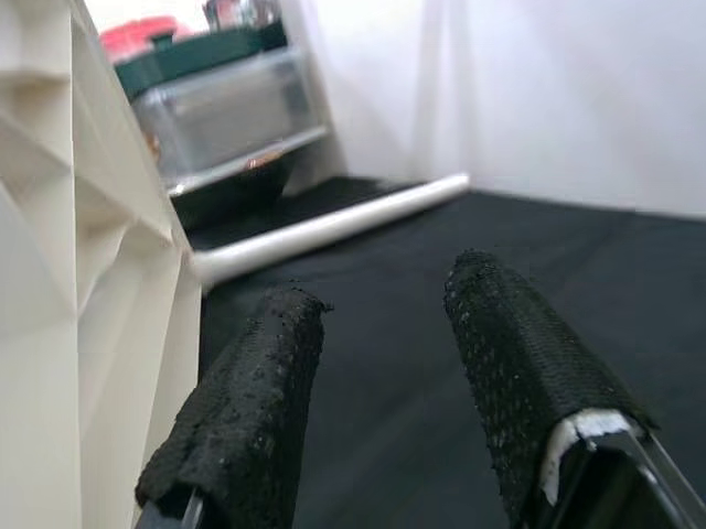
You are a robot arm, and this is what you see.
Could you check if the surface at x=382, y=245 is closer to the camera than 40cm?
no

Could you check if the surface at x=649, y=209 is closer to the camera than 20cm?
no

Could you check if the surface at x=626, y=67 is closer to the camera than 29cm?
no

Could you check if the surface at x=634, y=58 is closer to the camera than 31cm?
no

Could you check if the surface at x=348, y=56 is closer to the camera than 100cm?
yes

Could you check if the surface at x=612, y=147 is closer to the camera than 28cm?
no

